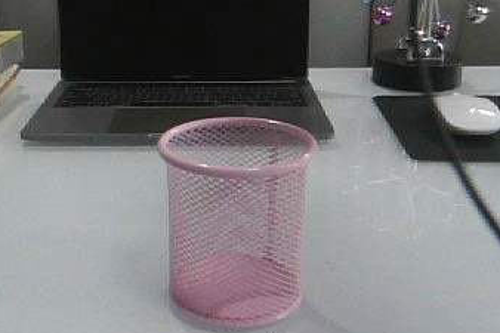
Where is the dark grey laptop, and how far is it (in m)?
(167, 12), 0.871 m
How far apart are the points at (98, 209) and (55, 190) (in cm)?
5.5
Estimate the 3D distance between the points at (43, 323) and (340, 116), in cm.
45.6
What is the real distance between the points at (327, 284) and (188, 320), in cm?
9.5
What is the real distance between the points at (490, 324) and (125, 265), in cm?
23.0
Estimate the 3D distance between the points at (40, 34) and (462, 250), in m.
0.915
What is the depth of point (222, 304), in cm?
41.1
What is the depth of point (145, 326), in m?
0.419
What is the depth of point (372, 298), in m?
0.443
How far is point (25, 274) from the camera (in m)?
0.473
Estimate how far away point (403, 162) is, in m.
0.644
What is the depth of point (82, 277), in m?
0.470
